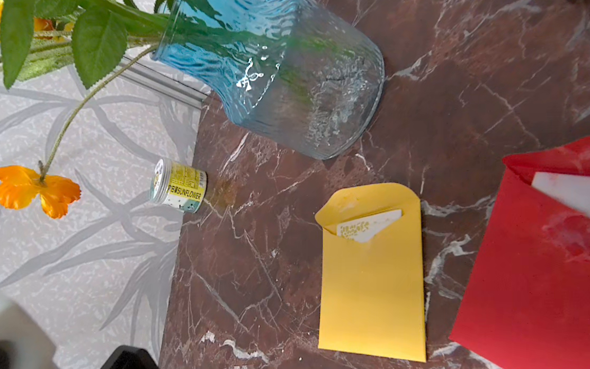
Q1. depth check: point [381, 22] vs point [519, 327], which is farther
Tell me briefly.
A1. Point [381, 22], by depth.

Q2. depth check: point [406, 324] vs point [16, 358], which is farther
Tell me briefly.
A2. Point [406, 324], by depth.

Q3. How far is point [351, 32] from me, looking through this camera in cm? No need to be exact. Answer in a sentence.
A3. That's 35 cm.

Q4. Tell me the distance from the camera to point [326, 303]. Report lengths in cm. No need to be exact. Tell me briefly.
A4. About 33 cm from the camera.

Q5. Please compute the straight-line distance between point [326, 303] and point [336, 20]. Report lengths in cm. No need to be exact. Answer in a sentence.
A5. They're about 24 cm apart.

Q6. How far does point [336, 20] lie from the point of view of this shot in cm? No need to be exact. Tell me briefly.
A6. Around 34 cm.

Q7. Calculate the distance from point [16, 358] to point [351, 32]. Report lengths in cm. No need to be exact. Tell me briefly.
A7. ~34 cm

